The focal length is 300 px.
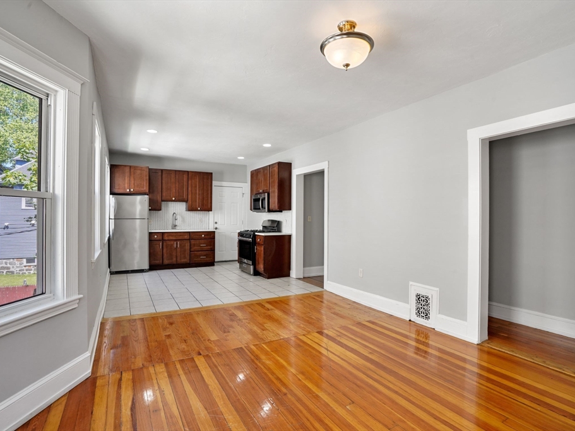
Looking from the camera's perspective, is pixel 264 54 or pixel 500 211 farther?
pixel 500 211

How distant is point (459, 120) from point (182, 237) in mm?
5766

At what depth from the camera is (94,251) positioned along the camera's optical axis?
2.87 m

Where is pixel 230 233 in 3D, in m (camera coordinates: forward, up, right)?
(7.93, -0.46, -1.49)

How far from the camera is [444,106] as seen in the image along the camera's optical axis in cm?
319

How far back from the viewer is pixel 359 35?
2.01 m

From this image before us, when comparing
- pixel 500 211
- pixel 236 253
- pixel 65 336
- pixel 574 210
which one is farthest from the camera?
pixel 236 253

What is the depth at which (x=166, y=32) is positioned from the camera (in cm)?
219

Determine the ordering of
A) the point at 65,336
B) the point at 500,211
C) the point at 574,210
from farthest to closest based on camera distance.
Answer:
the point at 500,211
the point at 574,210
the point at 65,336

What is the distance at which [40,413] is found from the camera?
1.81 m

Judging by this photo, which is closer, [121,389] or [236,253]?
[121,389]

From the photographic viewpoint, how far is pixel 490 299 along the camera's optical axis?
12.2ft

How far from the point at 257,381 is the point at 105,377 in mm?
1119

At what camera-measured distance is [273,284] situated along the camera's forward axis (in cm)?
533

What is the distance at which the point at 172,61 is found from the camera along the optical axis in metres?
2.63

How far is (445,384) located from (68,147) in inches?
123

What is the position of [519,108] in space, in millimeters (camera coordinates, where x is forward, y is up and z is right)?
(2621, 930, 2006)

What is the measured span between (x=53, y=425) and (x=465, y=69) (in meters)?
3.96

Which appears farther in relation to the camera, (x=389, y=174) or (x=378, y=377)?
(x=389, y=174)

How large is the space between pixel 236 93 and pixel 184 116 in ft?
3.78

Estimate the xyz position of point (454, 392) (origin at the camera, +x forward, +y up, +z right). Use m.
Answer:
(2.08, -1.22, 1.14)

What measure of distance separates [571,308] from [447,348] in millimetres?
1456

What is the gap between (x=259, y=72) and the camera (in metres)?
2.80
